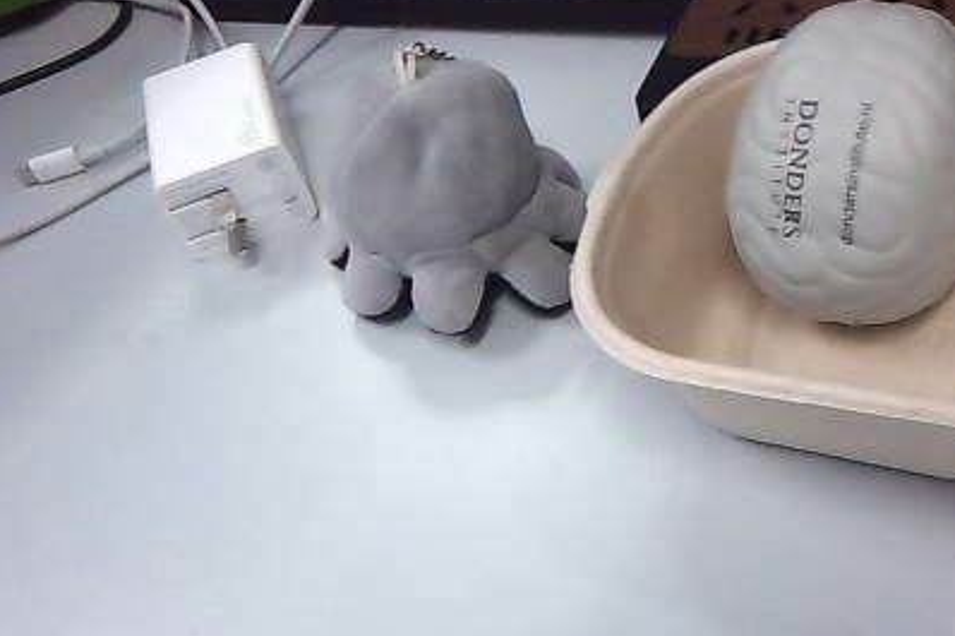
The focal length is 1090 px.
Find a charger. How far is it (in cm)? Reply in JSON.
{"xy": [229, 174], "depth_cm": 34.1}
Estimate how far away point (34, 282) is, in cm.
37.2
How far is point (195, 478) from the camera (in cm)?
29.8
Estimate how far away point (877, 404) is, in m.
0.20
